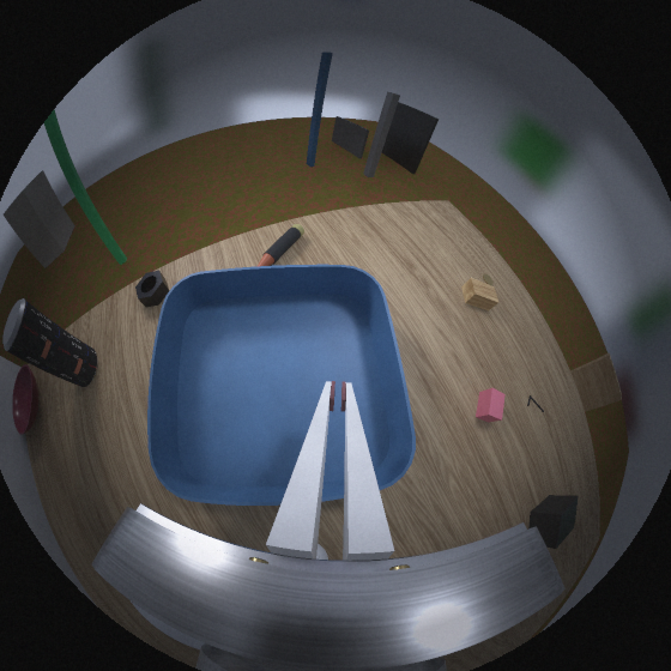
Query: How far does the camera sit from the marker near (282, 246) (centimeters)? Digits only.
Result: 25.0
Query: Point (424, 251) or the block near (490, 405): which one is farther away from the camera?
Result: point (424, 251)
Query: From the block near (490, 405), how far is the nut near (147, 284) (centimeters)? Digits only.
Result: 43.3
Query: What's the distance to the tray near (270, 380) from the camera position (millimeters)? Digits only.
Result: 200
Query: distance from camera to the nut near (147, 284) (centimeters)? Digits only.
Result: 20.8
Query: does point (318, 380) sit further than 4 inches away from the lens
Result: yes
